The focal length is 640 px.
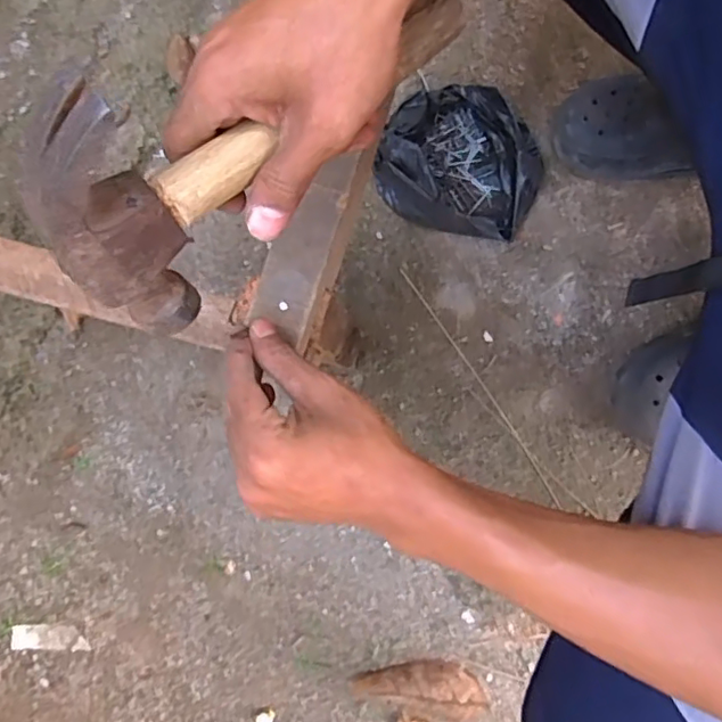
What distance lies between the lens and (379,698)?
64.3 cm

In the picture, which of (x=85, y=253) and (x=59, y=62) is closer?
(x=85, y=253)

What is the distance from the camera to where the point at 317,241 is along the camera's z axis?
15.98 inches

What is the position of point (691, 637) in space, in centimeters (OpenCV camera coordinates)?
(15.1, 12.2, 29.9)

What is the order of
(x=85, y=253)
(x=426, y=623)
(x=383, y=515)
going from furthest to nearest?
1. (x=426, y=623)
2. (x=383, y=515)
3. (x=85, y=253)

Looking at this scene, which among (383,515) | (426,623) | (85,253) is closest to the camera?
(85,253)

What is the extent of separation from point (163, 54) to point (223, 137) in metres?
0.553

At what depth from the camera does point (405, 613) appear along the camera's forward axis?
671 mm

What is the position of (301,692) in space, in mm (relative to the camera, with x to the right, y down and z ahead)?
(-52, 308, 671)

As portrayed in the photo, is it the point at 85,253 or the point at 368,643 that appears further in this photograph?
the point at 368,643

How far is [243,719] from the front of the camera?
67.3 centimetres

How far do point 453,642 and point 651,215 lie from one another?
48.9 cm

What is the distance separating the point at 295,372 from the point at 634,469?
0.440 meters

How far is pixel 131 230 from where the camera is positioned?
26.0 cm

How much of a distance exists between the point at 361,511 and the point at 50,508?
0.471 meters

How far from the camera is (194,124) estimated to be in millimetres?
263

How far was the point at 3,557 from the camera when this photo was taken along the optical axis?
70.2 centimetres

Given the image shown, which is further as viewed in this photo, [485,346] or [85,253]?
[485,346]

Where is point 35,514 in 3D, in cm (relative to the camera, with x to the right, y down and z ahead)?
(-32.2, 14.5, 70.3)

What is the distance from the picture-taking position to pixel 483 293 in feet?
2.240

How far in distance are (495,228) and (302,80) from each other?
44.3 cm

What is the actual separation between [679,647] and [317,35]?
0.310 metres

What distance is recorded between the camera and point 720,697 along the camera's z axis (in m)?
0.296
